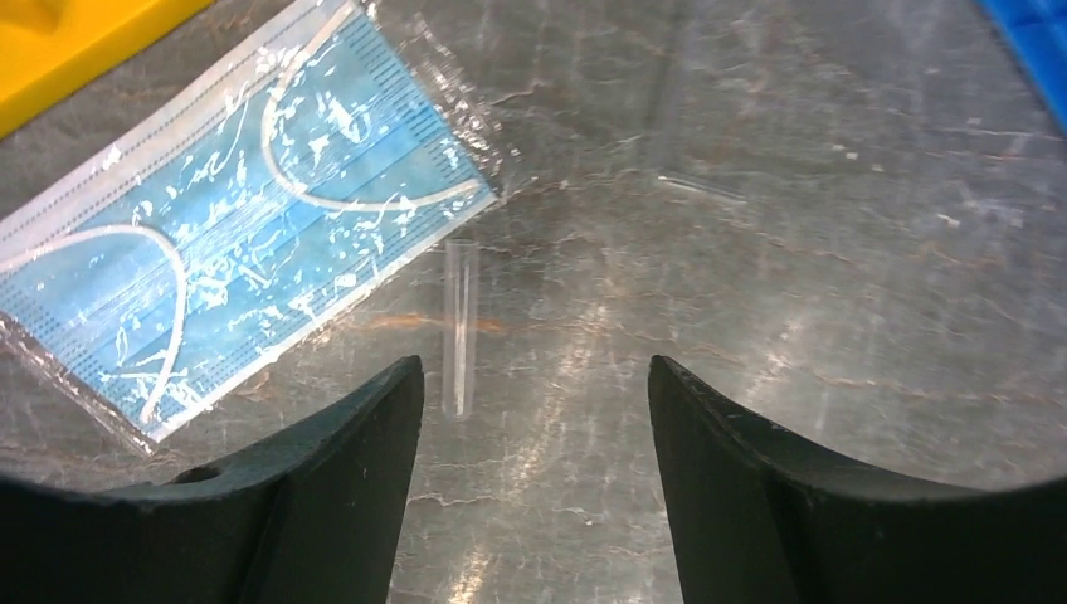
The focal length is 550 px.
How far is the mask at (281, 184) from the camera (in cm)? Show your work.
True size ≈ 17.7 cm
Opposite edges: (48, 357), (416, 85)
Size in pixels = √((416 − 48)² + (357 − 85)²) = 458 px
Distance = focal length × true size ÷ size in pixels = 550 × 17.7 ÷ 458 = 21.3 cm
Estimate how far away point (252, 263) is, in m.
0.207
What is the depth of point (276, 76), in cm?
19.1
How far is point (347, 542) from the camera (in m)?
0.091
